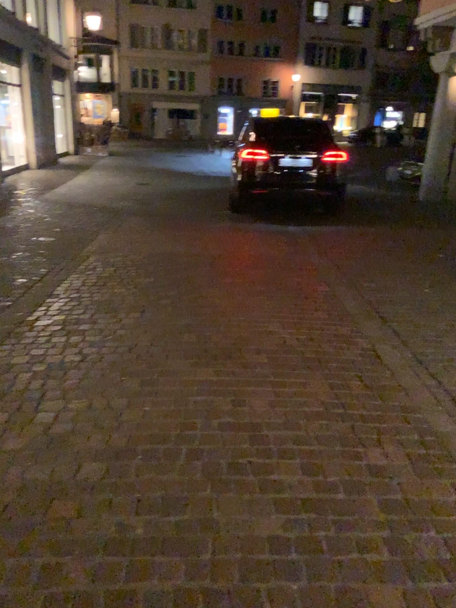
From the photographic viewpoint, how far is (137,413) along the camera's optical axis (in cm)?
256

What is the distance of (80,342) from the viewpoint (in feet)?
11.2

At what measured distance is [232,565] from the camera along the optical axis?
1.68m

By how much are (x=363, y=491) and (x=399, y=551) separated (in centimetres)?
30

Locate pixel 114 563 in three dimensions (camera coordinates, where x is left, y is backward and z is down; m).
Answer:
(0.38, -1.67, 0.88)

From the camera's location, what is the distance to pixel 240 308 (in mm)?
4051

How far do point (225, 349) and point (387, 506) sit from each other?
5.10ft

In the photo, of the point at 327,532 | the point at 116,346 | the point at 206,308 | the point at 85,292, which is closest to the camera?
the point at 327,532

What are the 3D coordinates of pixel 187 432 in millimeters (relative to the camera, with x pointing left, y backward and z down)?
(189, -2410, 647)

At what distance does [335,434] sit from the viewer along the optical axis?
2436 millimetres

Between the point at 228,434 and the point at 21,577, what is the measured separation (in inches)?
41.6

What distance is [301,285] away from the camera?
15.5 feet

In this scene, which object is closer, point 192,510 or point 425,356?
point 192,510

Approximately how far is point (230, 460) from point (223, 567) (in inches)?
22.3

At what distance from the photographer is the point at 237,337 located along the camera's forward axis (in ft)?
11.5

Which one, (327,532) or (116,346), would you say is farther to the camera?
(116,346)

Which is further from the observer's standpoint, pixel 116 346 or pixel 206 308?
pixel 206 308

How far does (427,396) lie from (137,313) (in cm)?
216

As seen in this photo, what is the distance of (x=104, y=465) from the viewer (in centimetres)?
216

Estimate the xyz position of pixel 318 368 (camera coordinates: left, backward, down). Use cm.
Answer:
(-57, -312, 44)

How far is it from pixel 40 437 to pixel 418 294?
11.6 ft

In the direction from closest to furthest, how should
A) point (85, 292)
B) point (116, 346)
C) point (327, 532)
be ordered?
point (327, 532) < point (116, 346) < point (85, 292)

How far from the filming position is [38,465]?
2.16 meters
